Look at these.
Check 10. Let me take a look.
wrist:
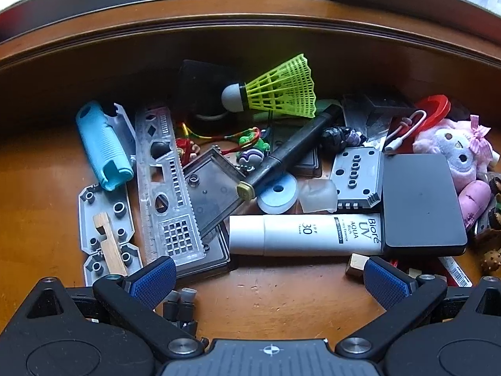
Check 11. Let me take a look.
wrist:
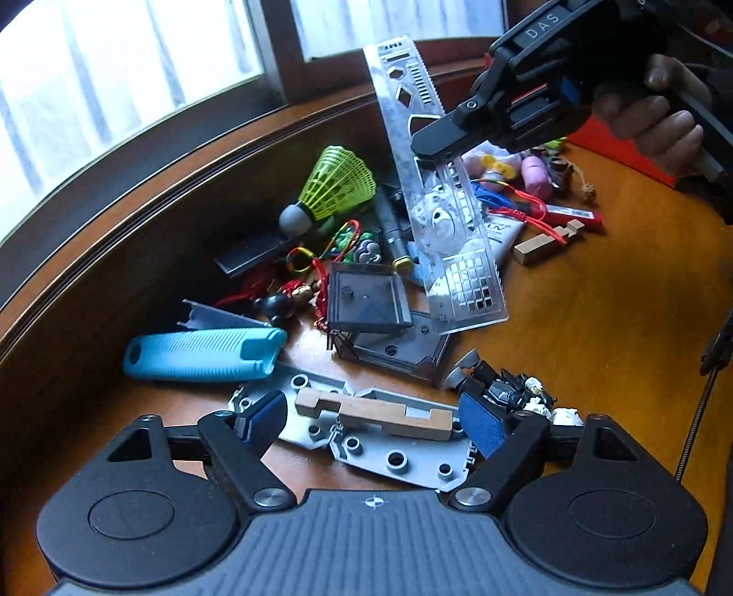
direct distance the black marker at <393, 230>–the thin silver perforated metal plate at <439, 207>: 2.7 inches.
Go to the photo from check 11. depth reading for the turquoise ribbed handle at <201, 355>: 7.7 inches.
